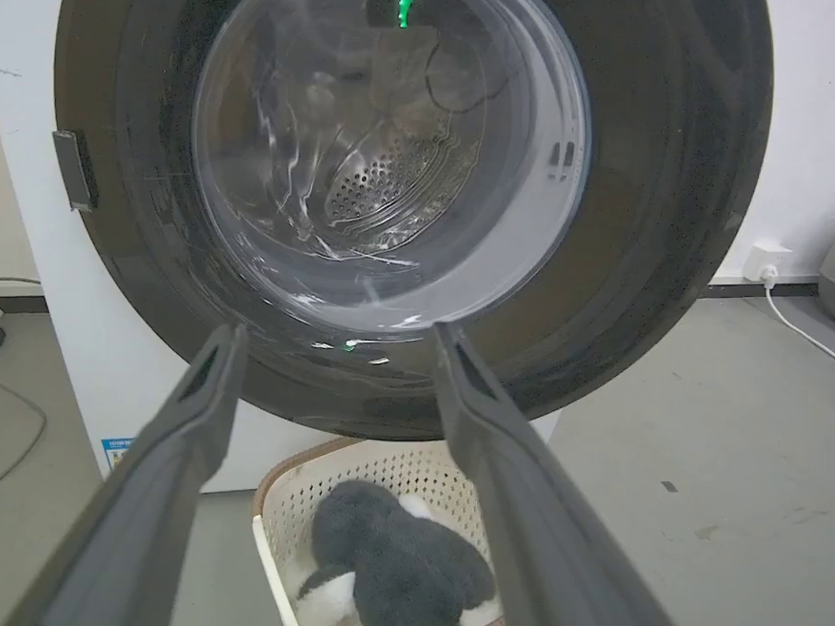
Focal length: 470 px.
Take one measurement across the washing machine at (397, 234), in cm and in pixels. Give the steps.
Real size: about 57.1 cm
Edge pixels: (29, 234), (733, 234)
Apparent size = 733 - 29 = 704 px
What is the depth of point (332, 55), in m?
0.41
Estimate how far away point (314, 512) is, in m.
0.57
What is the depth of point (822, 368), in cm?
100.5
